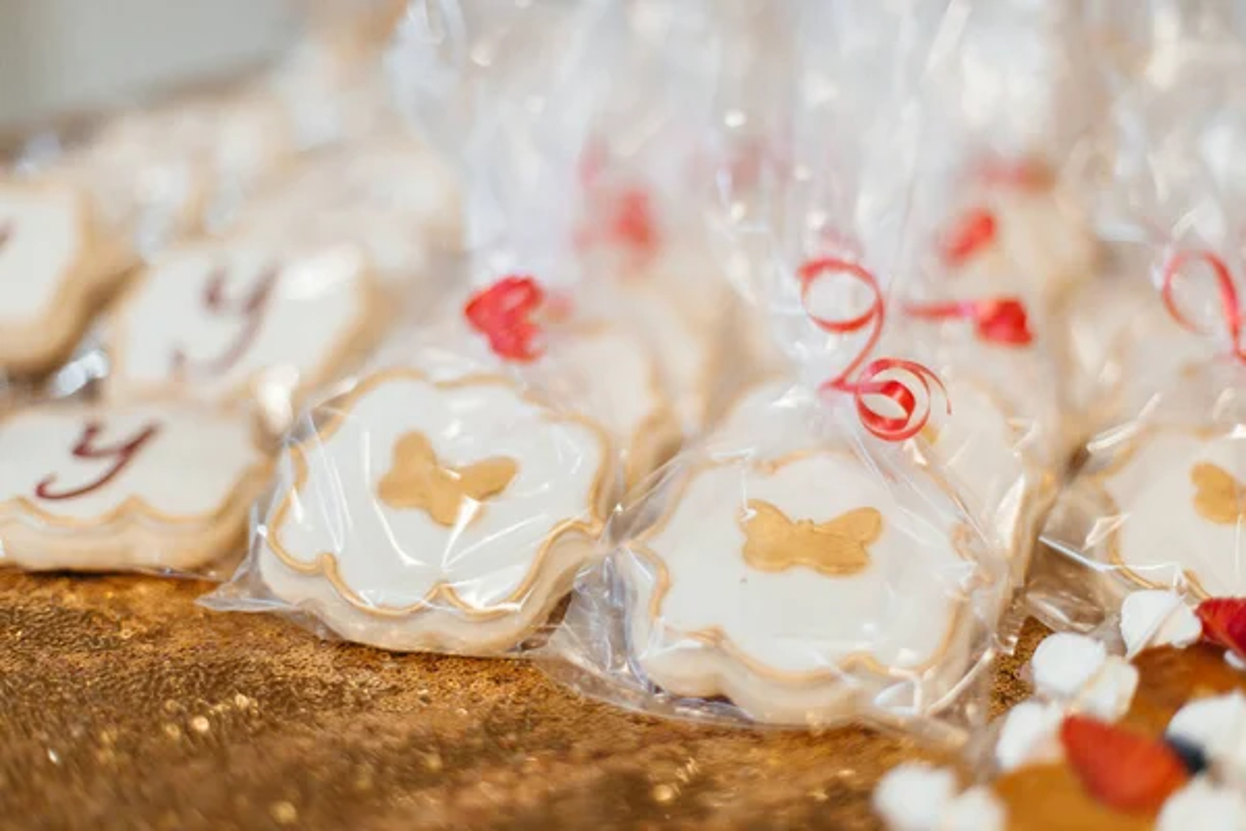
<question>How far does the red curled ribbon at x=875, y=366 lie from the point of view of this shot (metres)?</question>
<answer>0.426 m</answer>
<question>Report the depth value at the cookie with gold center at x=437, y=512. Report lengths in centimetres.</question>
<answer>42.0 cm</answer>
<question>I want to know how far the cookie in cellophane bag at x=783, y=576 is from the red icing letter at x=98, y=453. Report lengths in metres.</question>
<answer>0.166 m</answer>
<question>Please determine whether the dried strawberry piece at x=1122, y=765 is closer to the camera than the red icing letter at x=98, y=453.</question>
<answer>yes</answer>
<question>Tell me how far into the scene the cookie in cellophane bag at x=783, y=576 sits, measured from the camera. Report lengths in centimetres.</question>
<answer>39.6 cm</answer>
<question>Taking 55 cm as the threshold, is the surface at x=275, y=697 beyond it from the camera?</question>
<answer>no</answer>
